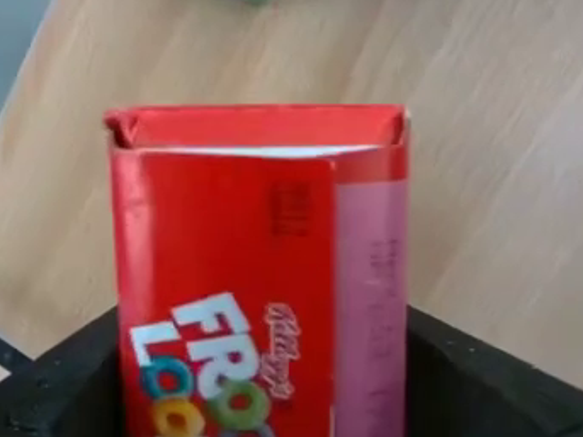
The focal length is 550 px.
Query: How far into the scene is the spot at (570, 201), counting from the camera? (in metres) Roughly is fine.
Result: 0.19 metres
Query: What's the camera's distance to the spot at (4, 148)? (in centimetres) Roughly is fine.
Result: 20 centimetres
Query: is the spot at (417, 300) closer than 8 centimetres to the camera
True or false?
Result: false
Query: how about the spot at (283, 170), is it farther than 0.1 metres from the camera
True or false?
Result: false
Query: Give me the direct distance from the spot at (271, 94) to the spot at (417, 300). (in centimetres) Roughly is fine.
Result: 9 centimetres
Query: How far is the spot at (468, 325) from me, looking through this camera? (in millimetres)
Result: 196 millimetres
